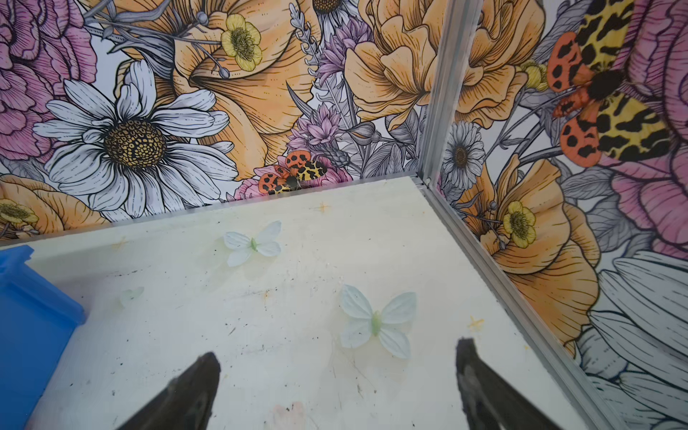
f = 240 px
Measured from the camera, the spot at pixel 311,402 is 10 inches away.
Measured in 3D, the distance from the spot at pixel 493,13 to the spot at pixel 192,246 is 23 inches.
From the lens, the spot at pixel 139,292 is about 14 inches away.
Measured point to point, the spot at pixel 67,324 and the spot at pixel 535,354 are 23 inches apart.
